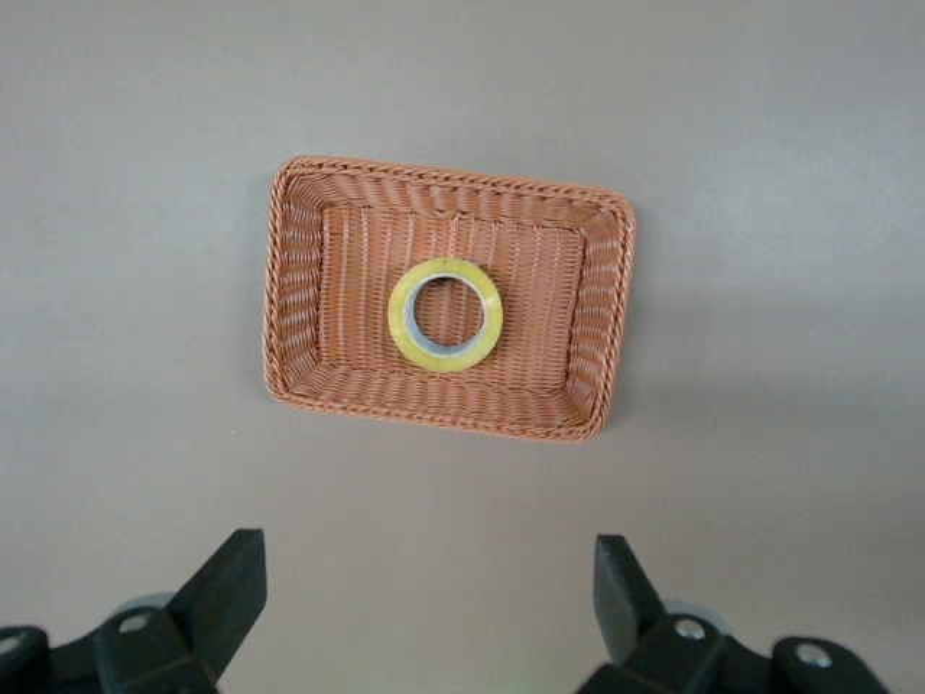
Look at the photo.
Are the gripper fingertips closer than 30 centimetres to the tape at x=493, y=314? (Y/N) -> N
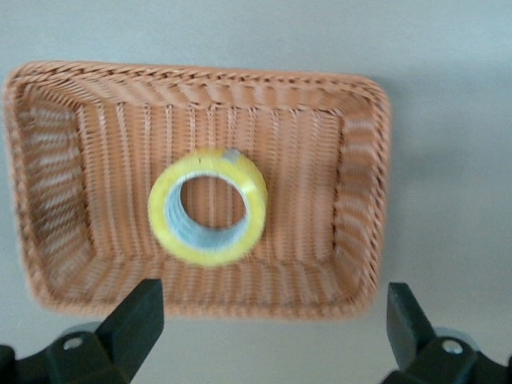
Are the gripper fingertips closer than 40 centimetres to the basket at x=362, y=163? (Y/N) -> Y
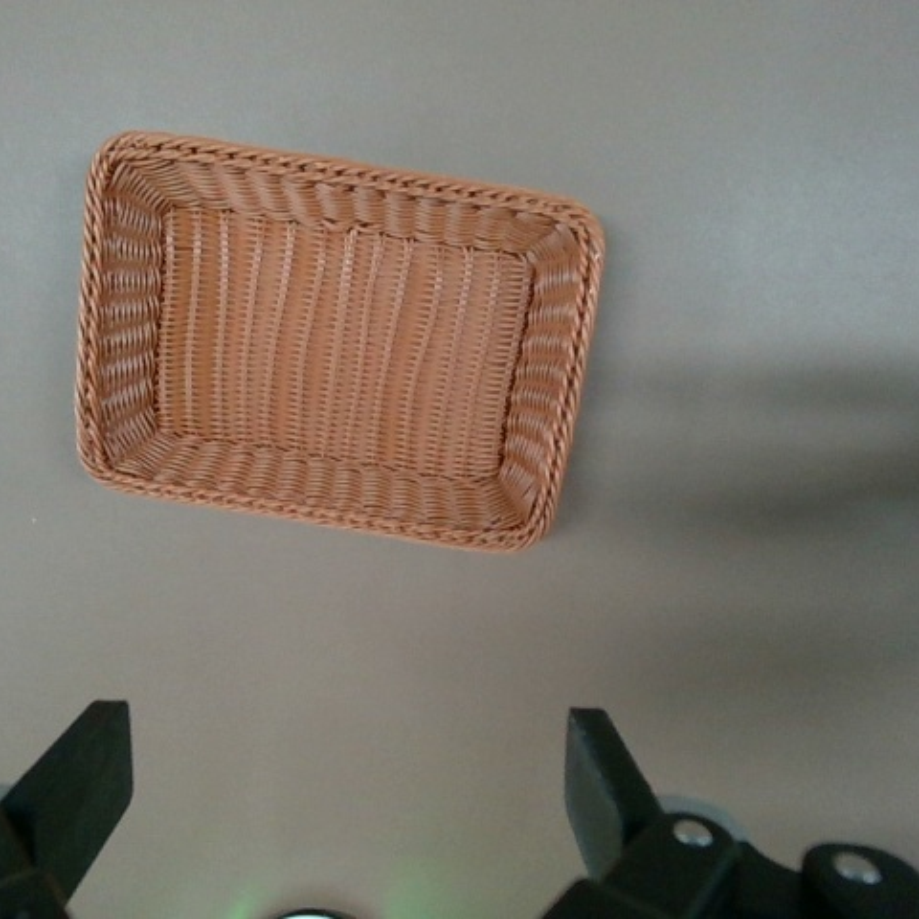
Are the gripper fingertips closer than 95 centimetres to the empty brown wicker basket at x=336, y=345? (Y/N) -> Y
